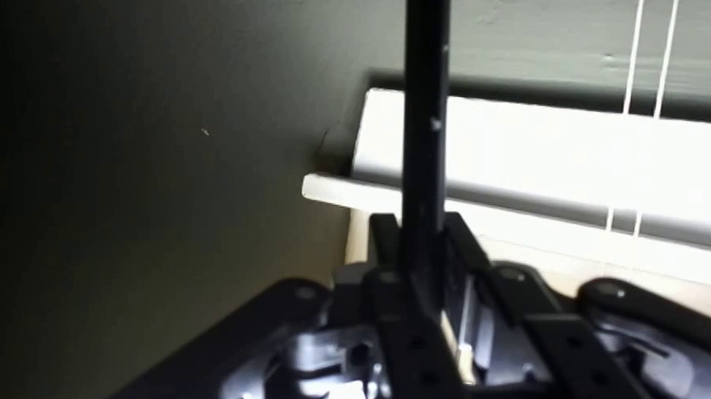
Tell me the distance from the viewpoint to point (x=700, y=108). about 0.323 metres
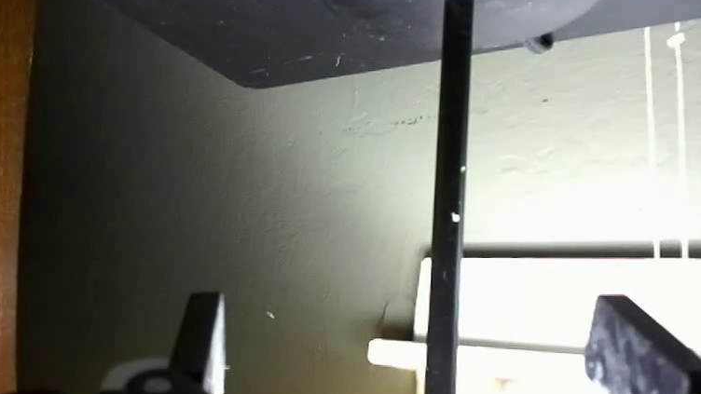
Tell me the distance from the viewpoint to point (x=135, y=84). about 0.710 metres
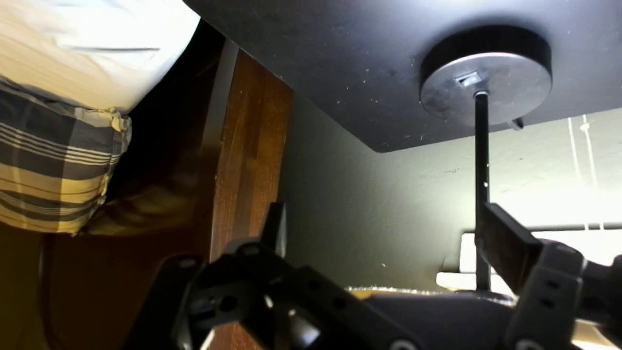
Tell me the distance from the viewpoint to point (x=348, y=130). about 0.513 metres
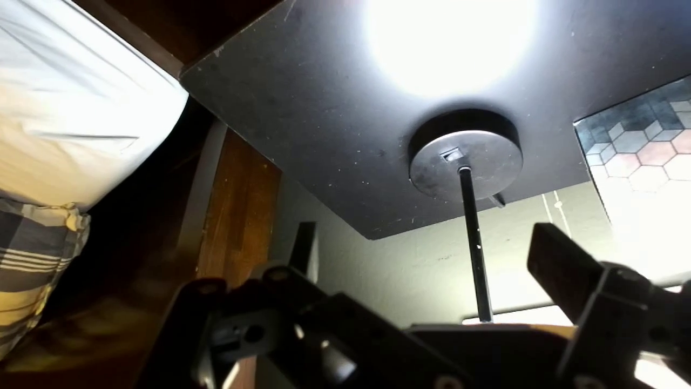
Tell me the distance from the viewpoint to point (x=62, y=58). about 0.517 metres
